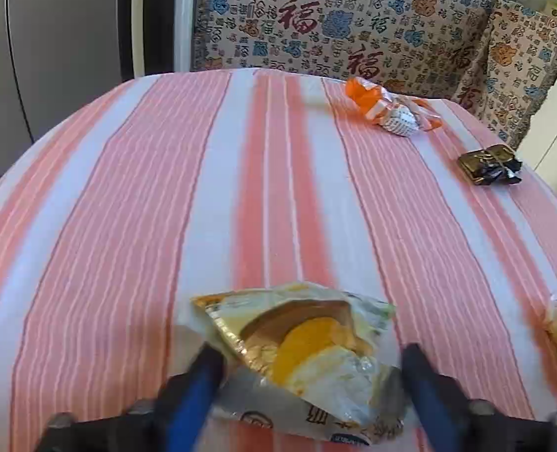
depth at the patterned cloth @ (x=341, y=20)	76.2cm
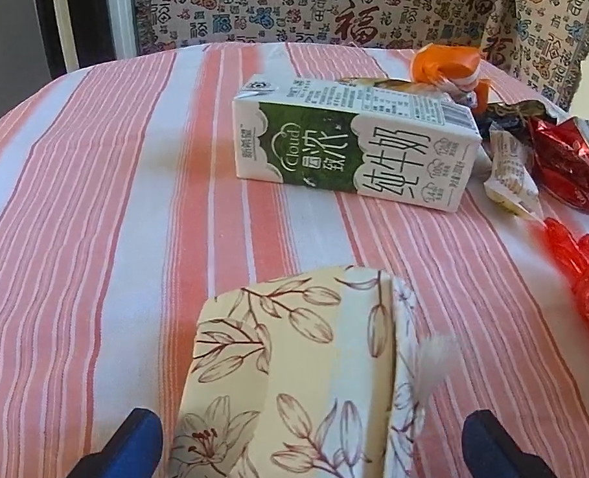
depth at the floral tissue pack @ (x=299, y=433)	8.1cm
